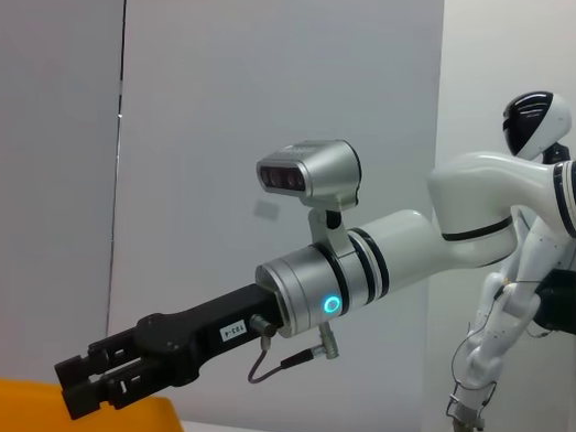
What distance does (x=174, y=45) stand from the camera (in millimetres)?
851

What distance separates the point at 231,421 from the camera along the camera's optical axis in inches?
32.88

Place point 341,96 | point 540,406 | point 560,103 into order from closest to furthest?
1. point 341,96
2. point 560,103
3. point 540,406

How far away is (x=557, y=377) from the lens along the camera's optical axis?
2336 mm

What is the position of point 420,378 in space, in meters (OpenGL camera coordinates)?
(0.158, -0.194, -0.800)

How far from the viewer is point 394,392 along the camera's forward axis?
0.803 meters

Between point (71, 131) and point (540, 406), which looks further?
point (540, 406)

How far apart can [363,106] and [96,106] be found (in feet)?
1.097

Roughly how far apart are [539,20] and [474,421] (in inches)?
52.93

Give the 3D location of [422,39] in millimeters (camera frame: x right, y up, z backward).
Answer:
(160, 210, -799)

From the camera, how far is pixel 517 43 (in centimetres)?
231.4

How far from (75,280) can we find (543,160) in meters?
1.564

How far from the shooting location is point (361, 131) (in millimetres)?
812

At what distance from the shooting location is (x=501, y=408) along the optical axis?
237.9 centimetres

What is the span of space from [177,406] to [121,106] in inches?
15.22

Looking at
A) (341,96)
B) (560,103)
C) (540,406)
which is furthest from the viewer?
(540,406)

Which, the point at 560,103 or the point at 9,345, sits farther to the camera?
the point at 560,103

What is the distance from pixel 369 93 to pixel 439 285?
178.0 cm

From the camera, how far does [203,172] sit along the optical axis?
0.848 m

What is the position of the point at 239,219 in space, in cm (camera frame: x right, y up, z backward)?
(-6.1, -0.5, -84.0)

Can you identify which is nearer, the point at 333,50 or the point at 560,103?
the point at 333,50

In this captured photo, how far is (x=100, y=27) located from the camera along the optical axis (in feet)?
2.782

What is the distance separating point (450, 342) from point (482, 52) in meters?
1.043
